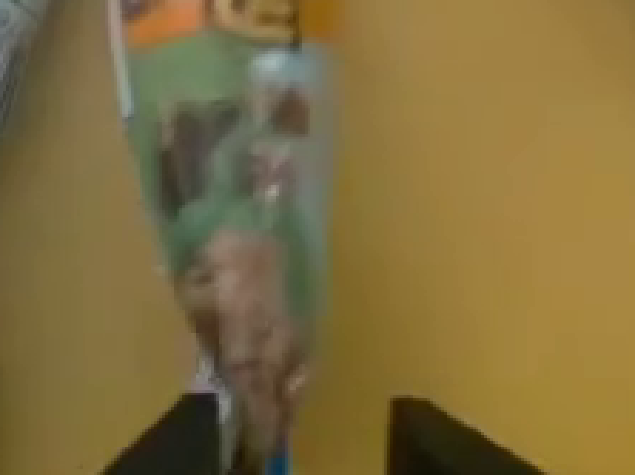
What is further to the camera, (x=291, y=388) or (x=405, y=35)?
(x=405, y=35)

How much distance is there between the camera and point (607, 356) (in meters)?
0.14

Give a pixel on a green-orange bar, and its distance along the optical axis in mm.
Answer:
(234, 157), 101 mm

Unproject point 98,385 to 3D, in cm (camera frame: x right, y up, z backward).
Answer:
(-3.3, -2.2, -13.5)

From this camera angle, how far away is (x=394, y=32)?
0.14 metres

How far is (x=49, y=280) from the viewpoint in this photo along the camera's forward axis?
13.4cm

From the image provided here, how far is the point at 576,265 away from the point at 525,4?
0.04m

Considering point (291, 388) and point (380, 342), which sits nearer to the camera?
point (291, 388)

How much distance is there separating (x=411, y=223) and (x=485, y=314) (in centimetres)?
1.8

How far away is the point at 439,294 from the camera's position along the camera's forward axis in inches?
5.44

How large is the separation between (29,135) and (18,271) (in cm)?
2.0

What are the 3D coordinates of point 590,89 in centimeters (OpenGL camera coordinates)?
(3.8, 2.1, -13.7)

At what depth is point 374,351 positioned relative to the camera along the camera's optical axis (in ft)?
0.45

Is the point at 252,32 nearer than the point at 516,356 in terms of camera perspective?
Yes

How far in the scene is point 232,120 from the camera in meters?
0.10

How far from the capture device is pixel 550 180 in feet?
0.45

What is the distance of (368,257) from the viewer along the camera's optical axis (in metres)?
0.14
